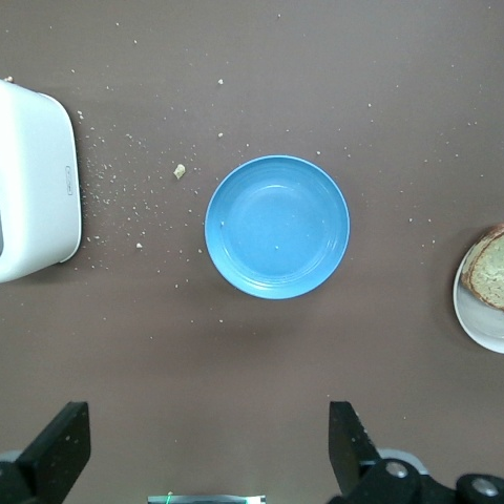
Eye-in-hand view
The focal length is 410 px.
jaw tips to the toaster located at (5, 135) forward along the gripper's pointing direction = 262mm
TCP line-up move for the blue plate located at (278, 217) = 69mm to the right, 80mm up
up-down alignment to the toaster, tool frame = 163mm up
the blue plate distance along gripper axis = 416mm
the toaster lateral position vs fingertips = 226mm to the left
